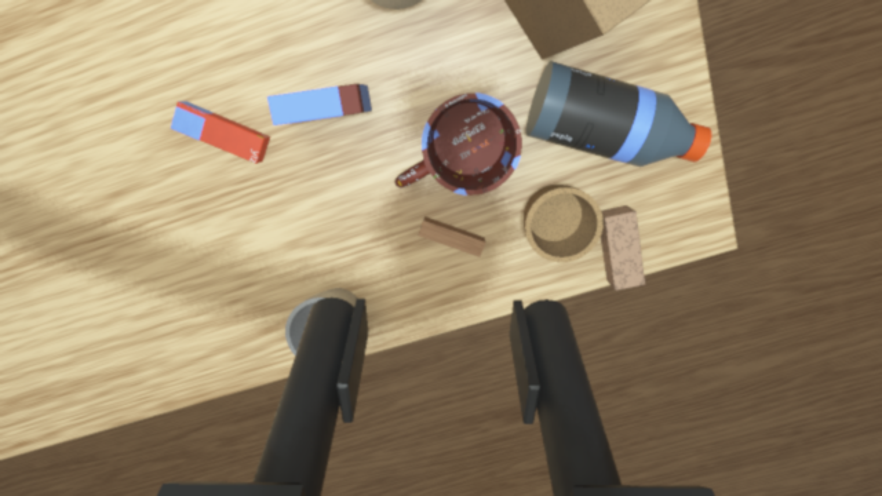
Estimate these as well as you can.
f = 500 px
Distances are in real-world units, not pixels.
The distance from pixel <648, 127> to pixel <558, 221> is 12 cm.
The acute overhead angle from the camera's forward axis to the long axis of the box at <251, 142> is 70 degrees.
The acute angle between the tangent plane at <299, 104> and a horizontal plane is 0 degrees.
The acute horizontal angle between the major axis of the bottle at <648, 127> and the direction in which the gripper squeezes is 14 degrees.
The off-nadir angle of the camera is 17 degrees.
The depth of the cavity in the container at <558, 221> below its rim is 4 cm.
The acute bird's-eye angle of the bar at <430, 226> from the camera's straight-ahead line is 74 degrees.
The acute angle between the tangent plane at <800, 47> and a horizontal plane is 0 degrees.
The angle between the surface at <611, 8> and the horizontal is 0 degrees.
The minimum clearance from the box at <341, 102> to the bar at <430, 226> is 10 cm.
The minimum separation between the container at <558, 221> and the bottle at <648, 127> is 3 cm.
